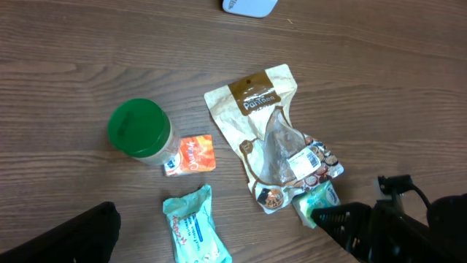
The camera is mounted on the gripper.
If you widened the canvas to add room next to the orange packet at pixel (193, 160) on the side away from the grain pouch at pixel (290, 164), which edge would you extend, left or right? -> Left
Which side of the orange packet at pixel (193, 160), left or right from the camera's view, can a gripper come in from sideways with no risk of bumping the grain pouch? -> Left
Because of the green-lidded jar, which side of the frame is the safe lane, right or left? -> Right
